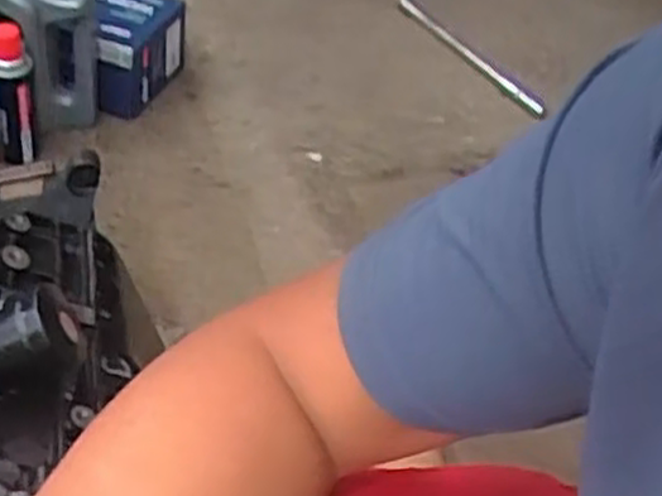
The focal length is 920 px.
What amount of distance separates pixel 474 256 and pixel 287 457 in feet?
0.372

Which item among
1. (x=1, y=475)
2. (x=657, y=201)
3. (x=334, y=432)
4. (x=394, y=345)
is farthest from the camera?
(x=1, y=475)

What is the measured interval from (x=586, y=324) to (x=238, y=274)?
2.707 ft

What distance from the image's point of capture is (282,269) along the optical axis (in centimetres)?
110.0

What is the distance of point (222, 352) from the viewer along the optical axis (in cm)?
37.4

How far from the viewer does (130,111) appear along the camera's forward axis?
1.325 meters

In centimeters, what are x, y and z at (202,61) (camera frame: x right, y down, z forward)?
(-19.7, -28.4, 139.6)

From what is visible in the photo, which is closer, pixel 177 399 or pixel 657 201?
pixel 657 201

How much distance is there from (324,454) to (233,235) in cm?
76.0

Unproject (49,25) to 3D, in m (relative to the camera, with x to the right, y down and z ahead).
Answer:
(-0.360, -0.286, 1.147)

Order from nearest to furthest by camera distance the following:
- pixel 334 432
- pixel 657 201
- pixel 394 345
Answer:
pixel 657 201 → pixel 394 345 → pixel 334 432

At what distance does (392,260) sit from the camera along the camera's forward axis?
343mm

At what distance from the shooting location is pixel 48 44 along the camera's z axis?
1.174 metres

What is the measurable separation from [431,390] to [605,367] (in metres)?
0.066

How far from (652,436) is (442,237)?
0.291ft

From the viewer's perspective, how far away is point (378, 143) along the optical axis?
1232 mm

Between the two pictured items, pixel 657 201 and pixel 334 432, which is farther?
pixel 334 432

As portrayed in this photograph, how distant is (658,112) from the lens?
27.3 centimetres

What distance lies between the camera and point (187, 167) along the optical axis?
1219mm

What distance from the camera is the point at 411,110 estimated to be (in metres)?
1.296

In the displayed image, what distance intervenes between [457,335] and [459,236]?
0.034 metres

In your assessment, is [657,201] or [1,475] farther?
[1,475]

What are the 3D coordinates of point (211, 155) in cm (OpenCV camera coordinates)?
(-16.3, -12.4, 123.7)
